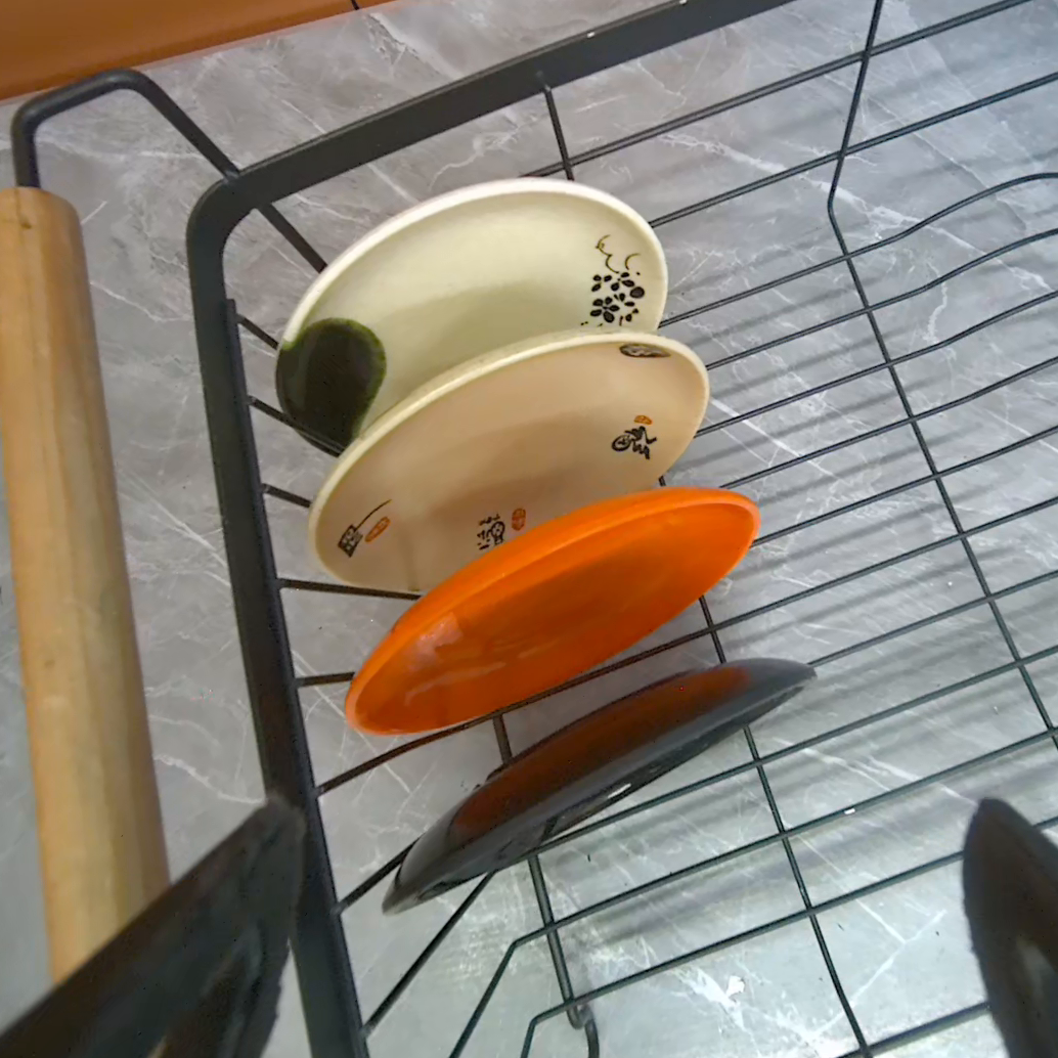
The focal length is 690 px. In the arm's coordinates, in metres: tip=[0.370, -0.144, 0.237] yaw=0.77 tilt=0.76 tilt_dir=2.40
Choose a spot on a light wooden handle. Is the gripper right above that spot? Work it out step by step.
Light wooden handle: pixel (100, 835)
Spot straight below the gripper: (645, 773)
Error right in the picture: about -0.097 m
Error up in the picture: about -0.004 m
Picture right, in the arm's axes = (cos(yaw), sin(yaw)) = (cos(0.77), sin(0.77)) = (0.718, 0.696)
Picture up, in the arm's axes = (-sin(yaw), cos(yaw)) = (-0.696, 0.718)
Move = error right * picture right + error up * picture up = -0.097 * (0.718, 0.696) + (-0.004) * (-0.696, 0.718) = (-0.067, -0.070) m
Target = tip + move = (0.370, -0.144) + (-0.067, -0.070) = (0.303, -0.214) m
Length of the move = sqrt((-0.067)^2 + (-0.070)^2) = 0.097 m
Lined up (within 0.02 m)? 0.097 >= 0.02, so no
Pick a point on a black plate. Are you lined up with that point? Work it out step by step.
Black plate: pixel (653, 729)
Spot straight below the gripper: (645, 773)
Error right in the picture: about 0.002 m
Error up in the picture: about 0.009 m
Picture right, in the arm's axes = (cos(yaw), sin(yaw)) = (cos(0.77), sin(0.77)) = (0.718, 0.696)
Picture up, in the arm's axes = (-sin(yaw), cos(yaw)) = (-0.696, 0.718)
Move = error right * picture right + error up * picture up = 0.002 * (0.718, 0.696) + 0.009 * (-0.696, 0.718) = (-0.005, 0.008) m
Target = tip + move = (0.370, -0.144) + (-0.005, 0.008) = (0.365, -0.136) m
Length of the move = sqrt((-0.005)^2 + 0.008^2) = 0.009 m
Lined up (within 0.02 m)? 0.009 < 0.02, so yes
